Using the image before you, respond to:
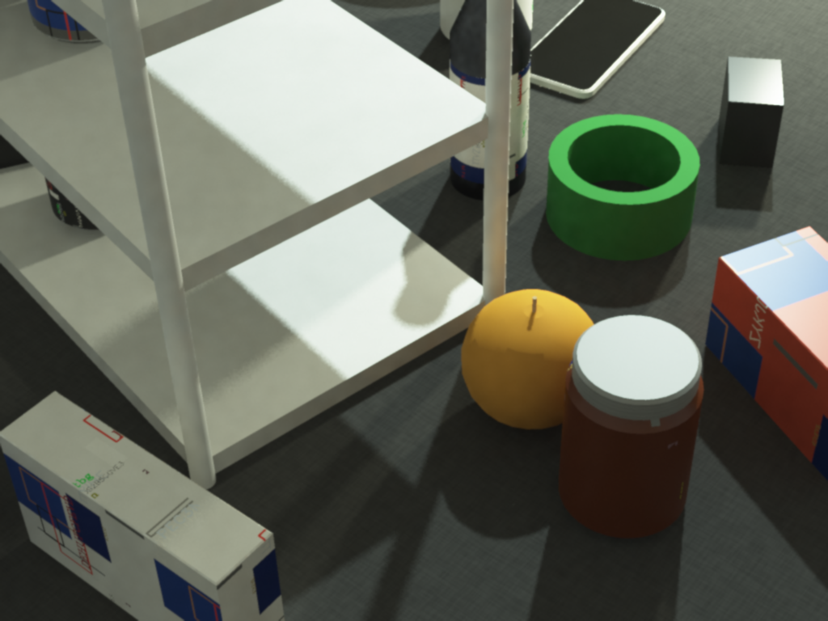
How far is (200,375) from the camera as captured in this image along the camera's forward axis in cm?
89.8

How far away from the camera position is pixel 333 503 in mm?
842

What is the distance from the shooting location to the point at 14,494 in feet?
2.793

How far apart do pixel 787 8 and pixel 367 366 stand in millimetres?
546

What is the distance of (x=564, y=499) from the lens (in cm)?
82.5

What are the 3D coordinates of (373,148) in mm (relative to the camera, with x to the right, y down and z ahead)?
(-22, -91, 827)

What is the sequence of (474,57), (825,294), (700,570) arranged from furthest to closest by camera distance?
(474,57), (825,294), (700,570)

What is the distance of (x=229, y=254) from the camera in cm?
77.0

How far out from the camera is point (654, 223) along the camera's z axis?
3.195 feet

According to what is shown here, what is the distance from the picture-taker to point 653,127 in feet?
3.353

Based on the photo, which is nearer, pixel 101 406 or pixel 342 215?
pixel 101 406

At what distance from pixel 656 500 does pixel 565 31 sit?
0.512 meters

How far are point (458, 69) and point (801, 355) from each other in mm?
305

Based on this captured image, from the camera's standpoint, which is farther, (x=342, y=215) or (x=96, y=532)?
(x=342, y=215)

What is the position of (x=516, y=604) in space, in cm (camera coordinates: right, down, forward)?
(5.4, 15.7, 78.8)

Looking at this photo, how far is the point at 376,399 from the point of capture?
0.902 meters
